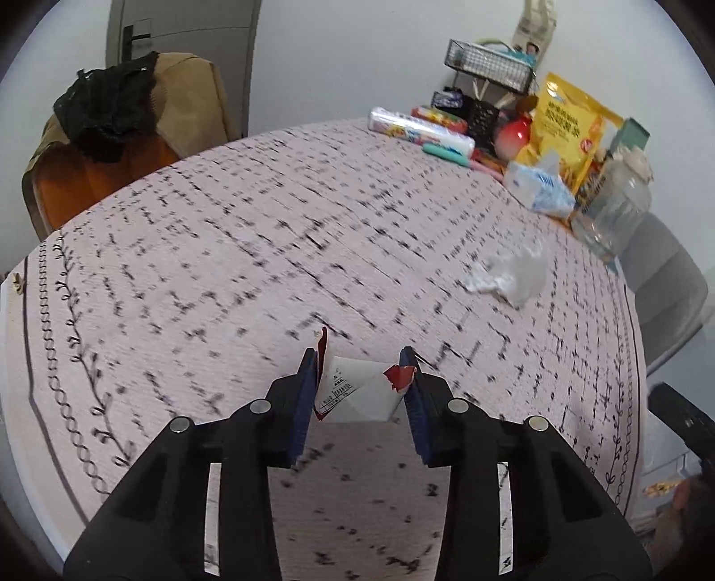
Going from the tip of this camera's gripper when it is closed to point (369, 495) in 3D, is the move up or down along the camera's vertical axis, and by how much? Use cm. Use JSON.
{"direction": "down", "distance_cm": 7.2}

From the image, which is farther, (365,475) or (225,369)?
(225,369)

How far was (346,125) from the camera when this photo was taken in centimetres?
46.8

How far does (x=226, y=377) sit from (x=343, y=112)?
4.079 feet

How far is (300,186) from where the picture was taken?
0.921 feet

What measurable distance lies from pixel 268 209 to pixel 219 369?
157 millimetres

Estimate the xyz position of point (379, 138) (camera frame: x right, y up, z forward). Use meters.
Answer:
(0.040, 0.268, 0.446)

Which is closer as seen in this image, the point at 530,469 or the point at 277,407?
the point at 530,469

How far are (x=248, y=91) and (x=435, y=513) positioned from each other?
1936mm

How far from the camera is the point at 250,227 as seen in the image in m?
0.222

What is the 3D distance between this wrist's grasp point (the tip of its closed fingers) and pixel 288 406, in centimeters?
6.1

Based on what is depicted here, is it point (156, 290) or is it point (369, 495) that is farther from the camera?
point (156, 290)

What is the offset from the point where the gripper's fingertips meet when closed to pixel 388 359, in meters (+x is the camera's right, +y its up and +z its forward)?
(0.020, -0.011, 0.036)

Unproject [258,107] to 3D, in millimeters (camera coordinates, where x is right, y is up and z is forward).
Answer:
(-595, 1087, 1336)

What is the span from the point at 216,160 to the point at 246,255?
0.198 m

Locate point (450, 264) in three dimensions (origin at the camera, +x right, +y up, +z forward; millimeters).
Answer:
(85, 20, 241)

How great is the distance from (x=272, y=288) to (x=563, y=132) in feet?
2.174

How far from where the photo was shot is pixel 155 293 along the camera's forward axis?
0.523 ft

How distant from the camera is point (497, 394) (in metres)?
0.162

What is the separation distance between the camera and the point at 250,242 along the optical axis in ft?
0.689

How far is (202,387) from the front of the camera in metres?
0.130

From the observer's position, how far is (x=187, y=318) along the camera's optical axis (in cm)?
15.5

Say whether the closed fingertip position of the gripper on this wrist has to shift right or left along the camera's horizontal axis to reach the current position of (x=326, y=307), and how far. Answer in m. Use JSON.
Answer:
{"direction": "left", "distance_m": 0.020}

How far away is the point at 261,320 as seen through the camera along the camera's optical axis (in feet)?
0.548

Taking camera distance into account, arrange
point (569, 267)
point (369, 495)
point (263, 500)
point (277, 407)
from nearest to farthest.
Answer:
point (263, 500)
point (277, 407)
point (369, 495)
point (569, 267)

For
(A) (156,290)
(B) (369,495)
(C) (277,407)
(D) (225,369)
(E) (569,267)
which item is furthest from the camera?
(E) (569,267)

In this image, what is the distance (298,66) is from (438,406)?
4.992 ft
